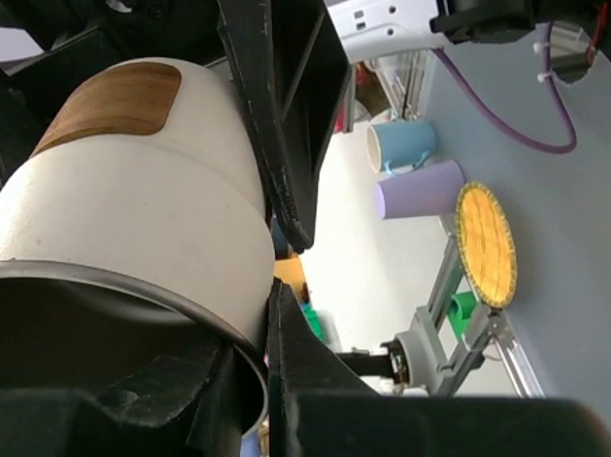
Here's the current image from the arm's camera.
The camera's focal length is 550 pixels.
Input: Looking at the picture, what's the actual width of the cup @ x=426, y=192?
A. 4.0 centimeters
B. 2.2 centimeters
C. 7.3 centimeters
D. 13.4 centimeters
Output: C
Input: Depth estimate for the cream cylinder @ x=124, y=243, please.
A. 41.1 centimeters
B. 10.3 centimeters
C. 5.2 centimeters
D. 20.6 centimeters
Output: B
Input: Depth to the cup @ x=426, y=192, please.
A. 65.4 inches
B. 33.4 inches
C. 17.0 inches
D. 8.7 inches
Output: B
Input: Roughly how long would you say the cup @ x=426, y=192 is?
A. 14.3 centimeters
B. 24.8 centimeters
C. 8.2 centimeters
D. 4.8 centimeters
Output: A
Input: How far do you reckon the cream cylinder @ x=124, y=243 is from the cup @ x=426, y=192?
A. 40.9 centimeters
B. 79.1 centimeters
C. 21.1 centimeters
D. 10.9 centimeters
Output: B
